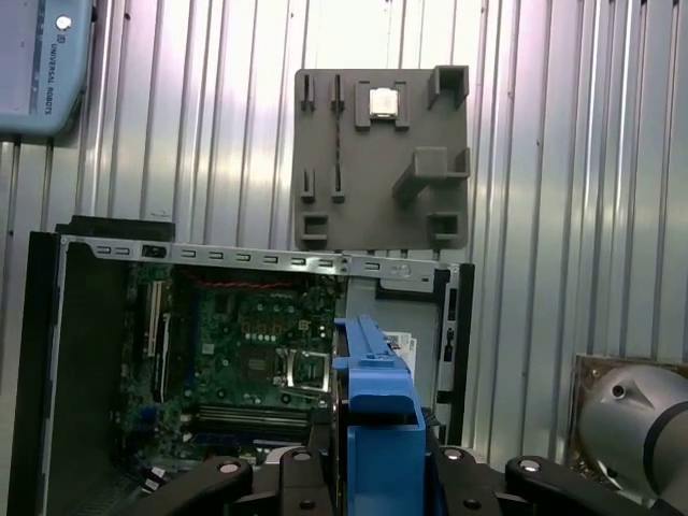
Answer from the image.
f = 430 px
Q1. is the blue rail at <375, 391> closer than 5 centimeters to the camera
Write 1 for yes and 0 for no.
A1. 0

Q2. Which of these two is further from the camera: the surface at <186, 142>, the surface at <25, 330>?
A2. surface at <186, 142>

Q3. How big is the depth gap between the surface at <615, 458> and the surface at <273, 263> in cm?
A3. 11.7

